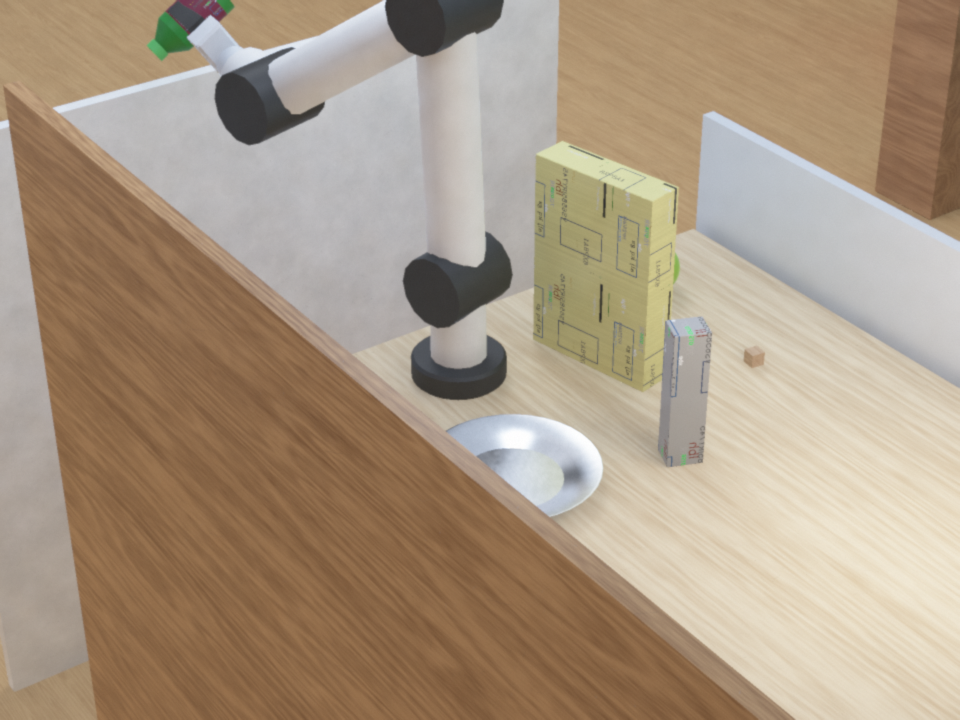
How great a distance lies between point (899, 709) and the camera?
204.2 centimetres

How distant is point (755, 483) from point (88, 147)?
913 millimetres

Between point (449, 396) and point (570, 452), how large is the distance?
0.667ft

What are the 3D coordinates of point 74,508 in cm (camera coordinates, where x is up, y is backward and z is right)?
(-18.9, -245.0, -51.5)

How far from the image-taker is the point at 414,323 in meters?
3.184

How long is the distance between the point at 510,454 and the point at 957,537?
554 millimetres

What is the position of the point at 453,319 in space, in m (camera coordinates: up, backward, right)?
(0.052, -2.467, -0.034)

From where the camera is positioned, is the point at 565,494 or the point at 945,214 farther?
the point at 945,214

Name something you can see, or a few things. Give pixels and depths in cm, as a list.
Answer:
- box (684, 391): 235.3 cm
- bottle (177, 32): 262.9 cm

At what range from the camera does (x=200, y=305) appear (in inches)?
74.19

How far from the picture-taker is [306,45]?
241.5cm

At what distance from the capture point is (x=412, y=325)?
3183 mm

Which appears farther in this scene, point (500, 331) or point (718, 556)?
point (500, 331)

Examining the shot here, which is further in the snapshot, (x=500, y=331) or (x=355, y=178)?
(x=355, y=178)

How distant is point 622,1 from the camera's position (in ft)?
17.753

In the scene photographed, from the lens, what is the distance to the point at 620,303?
251.4 centimetres

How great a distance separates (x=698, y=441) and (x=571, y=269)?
309mm

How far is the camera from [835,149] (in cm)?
462.6
